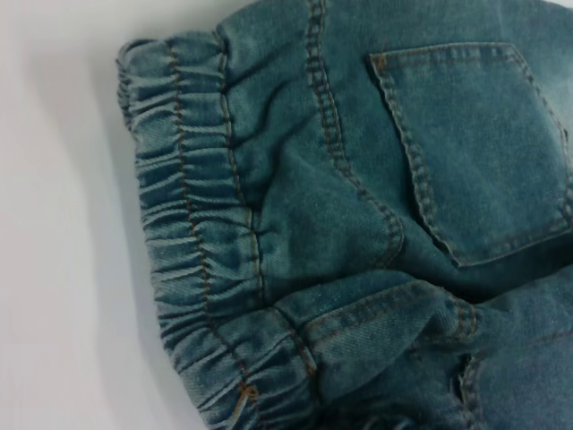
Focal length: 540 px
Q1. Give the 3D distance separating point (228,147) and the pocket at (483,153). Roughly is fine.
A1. The distance separating point (228,147) and the pocket at (483,153) is roughly 143 mm.

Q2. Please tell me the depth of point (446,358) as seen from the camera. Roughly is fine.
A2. The depth of point (446,358) is 254 mm.

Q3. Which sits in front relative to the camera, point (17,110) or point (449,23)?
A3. Comparing point (17,110) and point (449,23), the smaller distance from the camera belongs to point (17,110).

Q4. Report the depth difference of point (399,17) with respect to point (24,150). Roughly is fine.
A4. From the camera, point (399,17) is more distant than point (24,150) by 95 mm.

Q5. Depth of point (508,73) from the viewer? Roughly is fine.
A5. In this image, the depth of point (508,73) is roughly 321 mm.

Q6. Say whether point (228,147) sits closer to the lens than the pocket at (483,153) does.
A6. Yes

